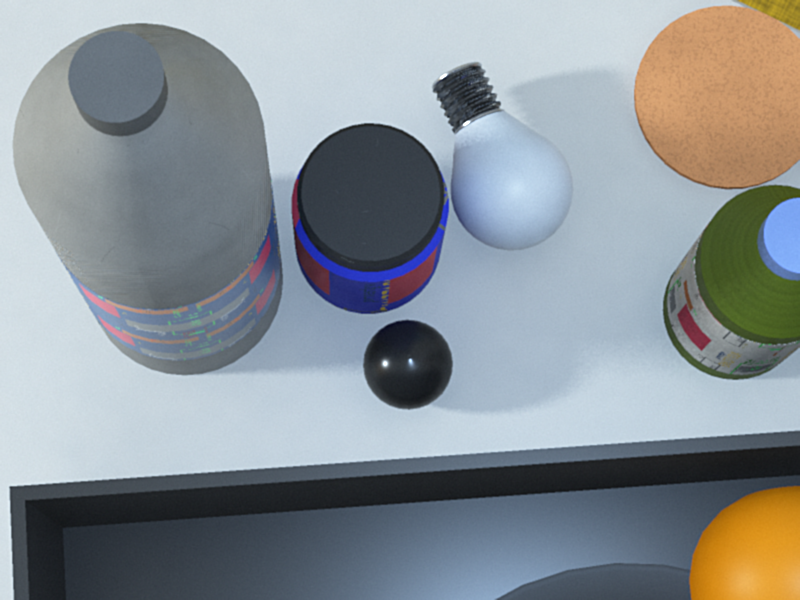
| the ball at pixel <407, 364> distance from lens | 93.7 cm |
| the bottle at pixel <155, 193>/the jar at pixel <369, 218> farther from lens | the jar |
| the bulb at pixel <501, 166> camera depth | 94.1 cm |
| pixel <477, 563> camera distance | 95.8 cm |
